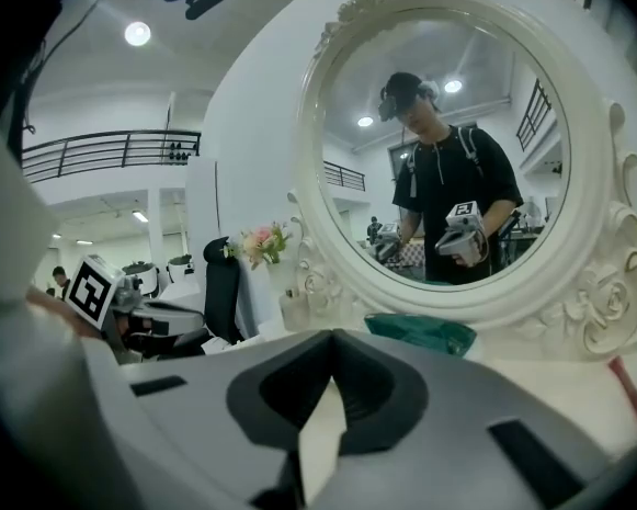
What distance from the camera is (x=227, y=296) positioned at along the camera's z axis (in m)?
0.912

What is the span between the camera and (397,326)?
0.613ft

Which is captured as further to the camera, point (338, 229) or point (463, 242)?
point (338, 229)

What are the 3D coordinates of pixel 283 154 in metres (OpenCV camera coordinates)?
(-0.110, -0.303, 0.446)

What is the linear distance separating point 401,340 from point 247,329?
1.172 meters

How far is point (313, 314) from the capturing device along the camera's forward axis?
378 millimetres

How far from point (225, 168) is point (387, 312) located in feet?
4.182

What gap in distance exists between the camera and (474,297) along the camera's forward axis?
15.7 centimetres

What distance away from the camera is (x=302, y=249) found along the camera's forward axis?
1.347 feet

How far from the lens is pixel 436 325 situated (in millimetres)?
161

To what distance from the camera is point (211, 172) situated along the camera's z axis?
1.264 m

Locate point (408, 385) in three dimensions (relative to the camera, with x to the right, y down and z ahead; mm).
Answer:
(31, 47, 45)

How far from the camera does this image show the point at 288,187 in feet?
1.463

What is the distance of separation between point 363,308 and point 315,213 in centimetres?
21.7

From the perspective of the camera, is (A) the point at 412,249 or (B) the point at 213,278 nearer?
(A) the point at 412,249

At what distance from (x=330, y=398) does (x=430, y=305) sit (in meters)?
0.235

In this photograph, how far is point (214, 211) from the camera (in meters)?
1.311

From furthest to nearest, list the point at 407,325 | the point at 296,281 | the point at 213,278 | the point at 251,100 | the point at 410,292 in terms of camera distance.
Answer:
the point at 213,278 > the point at 251,100 > the point at 296,281 > the point at 410,292 > the point at 407,325

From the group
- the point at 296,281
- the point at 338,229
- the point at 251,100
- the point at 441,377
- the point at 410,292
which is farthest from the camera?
the point at 251,100

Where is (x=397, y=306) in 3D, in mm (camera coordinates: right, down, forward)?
(120, 81, 233)

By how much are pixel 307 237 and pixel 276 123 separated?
16.37 inches

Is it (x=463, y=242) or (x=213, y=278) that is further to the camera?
(x=213, y=278)

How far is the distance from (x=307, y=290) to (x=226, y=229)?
39.82 inches
